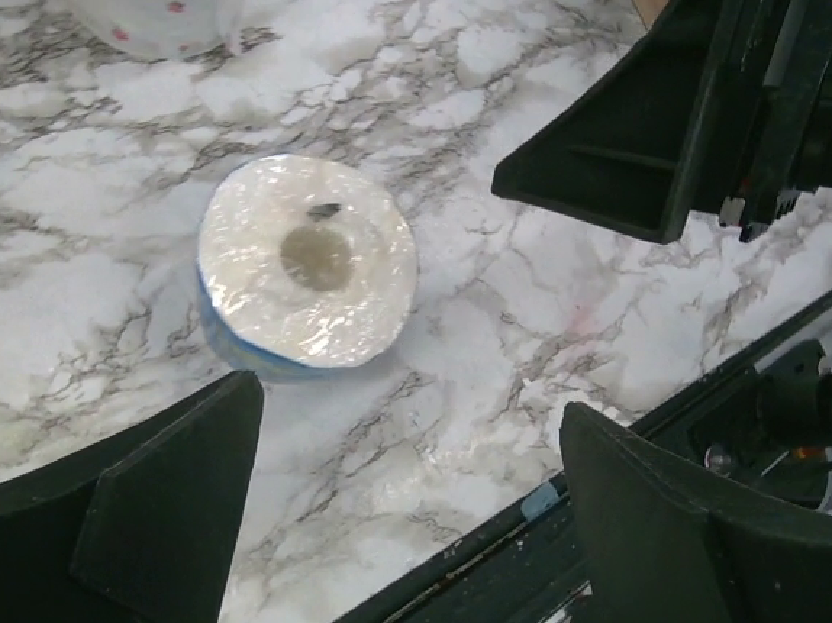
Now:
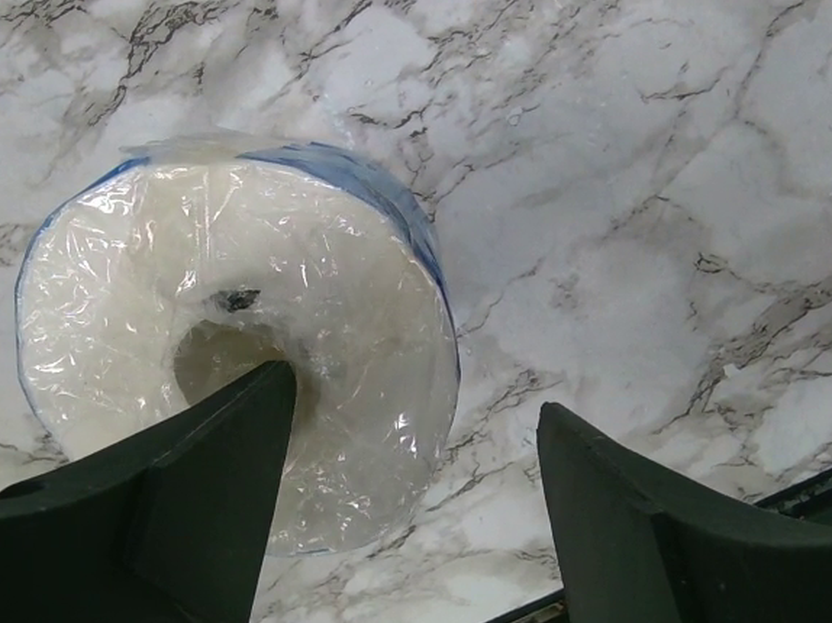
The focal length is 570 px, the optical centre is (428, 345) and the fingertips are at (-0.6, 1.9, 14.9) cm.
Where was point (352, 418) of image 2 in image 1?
[371, 285]
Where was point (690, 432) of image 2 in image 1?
[510, 422]
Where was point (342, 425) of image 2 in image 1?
[365, 287]
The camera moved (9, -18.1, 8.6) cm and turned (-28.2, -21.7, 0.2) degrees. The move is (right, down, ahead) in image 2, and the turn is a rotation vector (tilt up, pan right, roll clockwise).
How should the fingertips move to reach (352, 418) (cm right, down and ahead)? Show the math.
In image 1: (371, 285)
Lens distortion: small
Without the rotation = (371, 285) rotated by (28.2, 21.7, -0.2) degrees = (607, -56)
Shift in y = -56 - 418 = -474 px
Pixels from centre = -56 - 345 = -401 px
Depth = (focal length × move down - pixels from centre × move ahead) / shift = (570 × (-18.1) - (-401) × 8.6) / (-474) = (-10317 - (-3448.6)) / (-474) = -6868.4 / (-474) = 14.5 cm
Right of the camera = (x - centre x) × depth / focal length = (352 - 428) × 14.5 / 570 = -1.9 cm
Down from the camera = (y - centre y) × depth / focal length = (418 - 345) × 14.5 / 570 = 1.9 cm
From the fingertips = (right, down, depth) - fingertips = (-1.9, 1.9, 14.5) - (-0.6, 1.9, 14.9) = (-1.3, 0.0, -0.4) cm
Would the fingertips close on that exact spot? yes
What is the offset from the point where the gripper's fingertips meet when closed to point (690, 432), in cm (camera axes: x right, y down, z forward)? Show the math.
In image 1: (510, 422)
Lens distortion: small
Without the rotation = (510, 422) rotated by (28.2, 21.7, -0.2) degrees = (774, 117)
Shift in y = 117 - 432 = -315 px
Pixels from centre = 117 - 345 = -228 px
Depth = (focal length × move down - pixels from centre × move ahead) / shift = (570 × (-18.1) - (-228) × 8.6) / (-315) = (-10317 - (-1960.8)) / (-315) = -8356.2 / (-315) = 26.5 cm
Right of the camera = (x - centre x) × depth / focal length = (690 - 428) × 26.5 / 570 = 12.2 cm
Down from the camera = (y - centre y) × depth / focal length = (432 - 345) × 26.5 / 570 = 4.0 cm
From the fingertips = (right, down, depth) - fingertips = (12.2, 4.0, 26.5) - (-0.6, 1.9, 14.9) = (12.8, 2.1, 11.6) cm
Would the fingertips close on that exact spot? no
